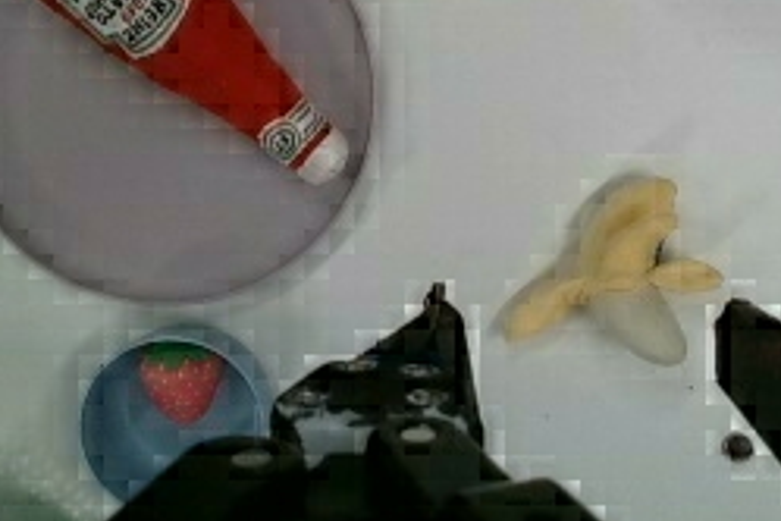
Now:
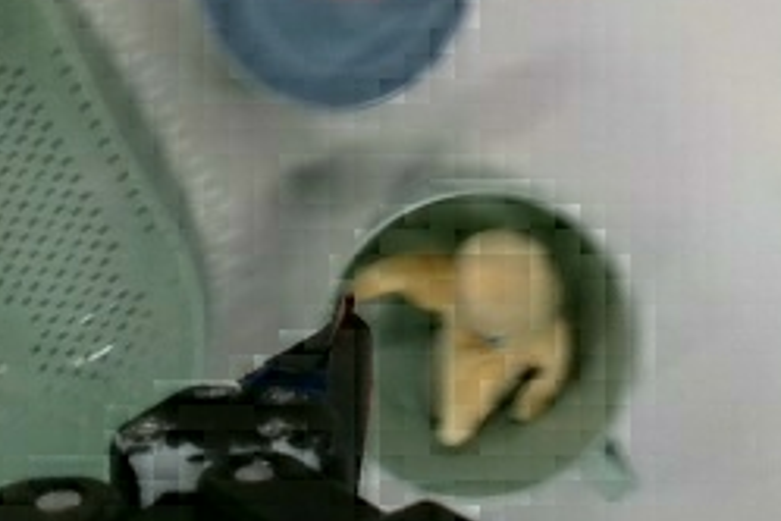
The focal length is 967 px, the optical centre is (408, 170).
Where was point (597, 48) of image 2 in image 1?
out of view
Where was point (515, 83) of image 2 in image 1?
out of view
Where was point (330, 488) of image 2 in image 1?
on the gripper
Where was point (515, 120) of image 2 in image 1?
out of view
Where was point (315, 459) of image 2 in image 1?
on the gripper
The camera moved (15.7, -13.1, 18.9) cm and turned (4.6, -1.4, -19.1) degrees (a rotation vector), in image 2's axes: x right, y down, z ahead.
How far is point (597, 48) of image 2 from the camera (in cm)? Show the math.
In image 1: out of view, so can't triangulate
Depth ~ 43.8 cm
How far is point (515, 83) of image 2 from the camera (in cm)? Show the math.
In image 1: out of view, so can't triangulate
Depth ~ 43.6 cm
